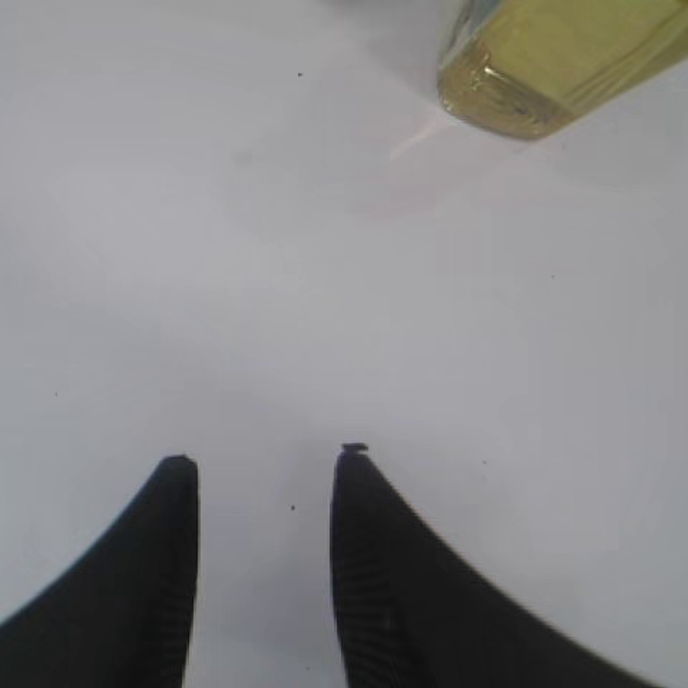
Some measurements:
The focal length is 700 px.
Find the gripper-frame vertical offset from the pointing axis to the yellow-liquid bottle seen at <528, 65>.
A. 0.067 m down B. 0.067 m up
B
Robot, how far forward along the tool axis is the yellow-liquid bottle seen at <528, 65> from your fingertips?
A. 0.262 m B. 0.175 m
B
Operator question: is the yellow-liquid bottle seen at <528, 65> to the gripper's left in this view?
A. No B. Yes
A
